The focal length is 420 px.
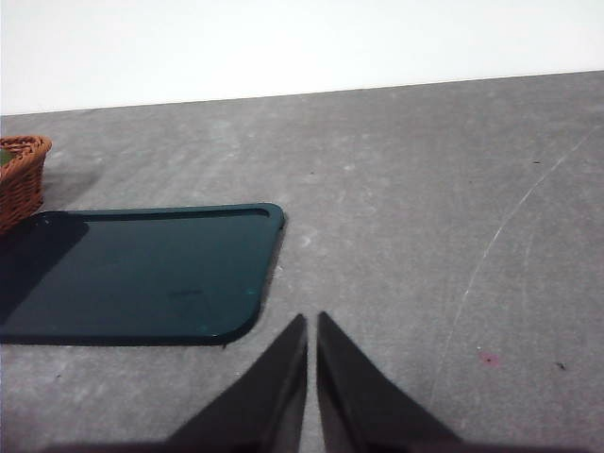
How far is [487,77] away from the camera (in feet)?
2.124

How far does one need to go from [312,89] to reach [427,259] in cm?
44.8

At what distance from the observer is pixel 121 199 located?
454 millimetres

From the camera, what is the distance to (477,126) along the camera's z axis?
51.3 cm

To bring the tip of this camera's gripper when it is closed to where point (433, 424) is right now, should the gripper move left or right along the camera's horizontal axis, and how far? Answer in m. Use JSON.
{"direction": "right", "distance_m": 0.019}

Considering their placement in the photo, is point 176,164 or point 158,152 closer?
point 176,164

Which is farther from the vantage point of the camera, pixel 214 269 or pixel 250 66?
pixel 250 66

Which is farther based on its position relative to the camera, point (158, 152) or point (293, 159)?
point (158, 152)

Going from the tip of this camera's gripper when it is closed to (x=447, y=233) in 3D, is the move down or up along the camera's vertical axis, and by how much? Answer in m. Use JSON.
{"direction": "up", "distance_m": 0.023}

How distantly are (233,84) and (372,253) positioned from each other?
0.476 meters

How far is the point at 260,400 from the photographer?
78 mm

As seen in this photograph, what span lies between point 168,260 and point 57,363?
0.346 feet

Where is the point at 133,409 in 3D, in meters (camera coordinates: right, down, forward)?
(-0.098, 0.103, 0.239)

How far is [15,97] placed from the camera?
0.756 metres

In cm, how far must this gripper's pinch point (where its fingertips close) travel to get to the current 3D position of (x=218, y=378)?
15.0

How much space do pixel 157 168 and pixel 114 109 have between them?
1.005ft

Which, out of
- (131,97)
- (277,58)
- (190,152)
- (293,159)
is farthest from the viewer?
(131,97)

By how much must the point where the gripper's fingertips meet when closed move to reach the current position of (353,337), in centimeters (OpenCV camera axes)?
(2.6, 4.0, 14.1)

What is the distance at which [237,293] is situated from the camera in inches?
11.89

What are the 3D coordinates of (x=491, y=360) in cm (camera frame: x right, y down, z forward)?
(10.2, 7.6, 24.0)

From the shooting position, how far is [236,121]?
62.2 cm

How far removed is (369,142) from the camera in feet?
1.663

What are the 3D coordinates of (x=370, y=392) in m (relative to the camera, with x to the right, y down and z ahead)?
(0.011, 0.031, 0.080)

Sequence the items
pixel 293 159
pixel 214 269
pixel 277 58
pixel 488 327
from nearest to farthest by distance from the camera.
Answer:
pixel 488 327 < pixel 214 269 < pixel 293 159 < pixel 277 58

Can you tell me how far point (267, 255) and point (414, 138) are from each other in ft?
0.864

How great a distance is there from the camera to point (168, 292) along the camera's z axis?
313 mm

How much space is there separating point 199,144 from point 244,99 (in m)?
0.184
